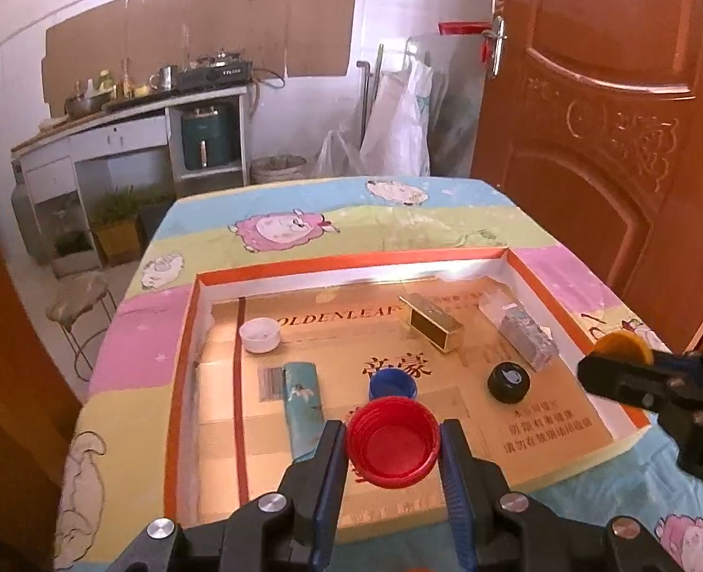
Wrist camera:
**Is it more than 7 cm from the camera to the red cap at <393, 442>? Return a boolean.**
true

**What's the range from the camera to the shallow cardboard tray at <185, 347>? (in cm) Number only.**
24.6

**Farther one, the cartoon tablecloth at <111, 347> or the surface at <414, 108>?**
surface at <414, 108>

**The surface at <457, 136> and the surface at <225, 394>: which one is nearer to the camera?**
surface at <225, 394>

